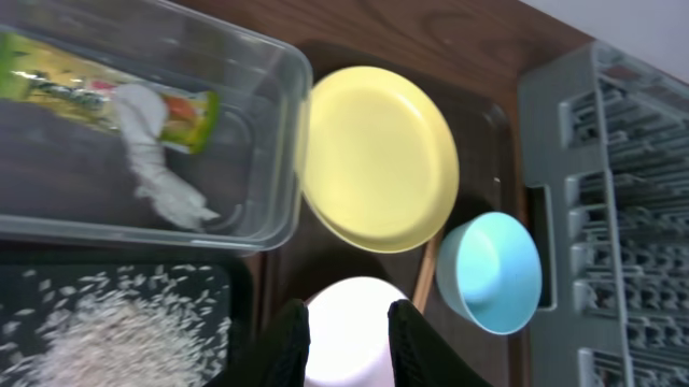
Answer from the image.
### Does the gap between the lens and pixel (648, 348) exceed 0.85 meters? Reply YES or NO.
NO

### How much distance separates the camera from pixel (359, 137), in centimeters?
Depth: 35.3 centimeters.

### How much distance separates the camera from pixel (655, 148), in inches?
That's 22.7 inches.

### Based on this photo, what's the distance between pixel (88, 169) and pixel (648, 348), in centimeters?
Looks like 67.4 centimeters.

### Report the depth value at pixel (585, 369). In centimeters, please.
The camera is 36.7 centimeters from pixel (585, 369).

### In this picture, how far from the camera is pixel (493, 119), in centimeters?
Roughly 45.1 centimeters.

